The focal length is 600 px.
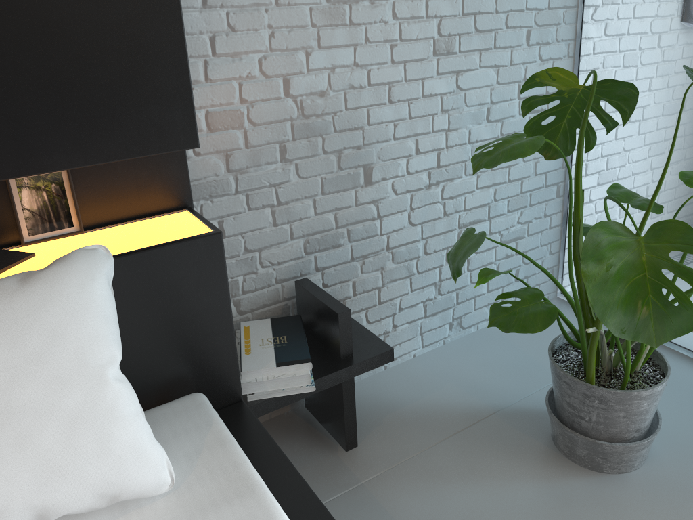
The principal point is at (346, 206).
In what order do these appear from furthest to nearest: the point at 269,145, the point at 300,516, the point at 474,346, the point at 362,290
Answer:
the point at 474,346
the point at 362,290
the point at 269,145
the point at 300,516

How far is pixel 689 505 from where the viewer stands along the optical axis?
1.49 m

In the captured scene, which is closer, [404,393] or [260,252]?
[260,252]

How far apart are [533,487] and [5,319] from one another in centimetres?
133

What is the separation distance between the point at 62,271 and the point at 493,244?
1596 millimetres

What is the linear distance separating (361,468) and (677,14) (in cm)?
168

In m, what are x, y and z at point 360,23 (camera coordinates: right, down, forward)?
(0.04, -0.52, 1.70)

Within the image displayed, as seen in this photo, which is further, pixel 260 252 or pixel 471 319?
pixel 471 319

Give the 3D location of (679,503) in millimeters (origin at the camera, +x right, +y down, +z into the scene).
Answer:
(837, 745, 1502)

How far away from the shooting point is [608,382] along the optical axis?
1.57 metres

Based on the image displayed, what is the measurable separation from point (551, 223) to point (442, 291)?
1.93 ft

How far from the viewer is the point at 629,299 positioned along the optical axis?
105cm

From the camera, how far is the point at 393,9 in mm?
1750

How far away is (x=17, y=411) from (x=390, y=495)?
39.7 inches

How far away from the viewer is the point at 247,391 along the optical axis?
1.48 m

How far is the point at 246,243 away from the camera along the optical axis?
1682 mm

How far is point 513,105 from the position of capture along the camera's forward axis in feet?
6.95

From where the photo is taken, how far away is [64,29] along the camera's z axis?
1.14 meters

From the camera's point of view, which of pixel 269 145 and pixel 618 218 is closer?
pixel 269 145

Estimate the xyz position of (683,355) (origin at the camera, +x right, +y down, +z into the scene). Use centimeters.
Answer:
(118, 52, 210)

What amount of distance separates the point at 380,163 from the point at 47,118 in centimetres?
98

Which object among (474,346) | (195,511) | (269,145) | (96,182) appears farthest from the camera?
(474,346)

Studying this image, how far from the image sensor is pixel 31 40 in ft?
3.67
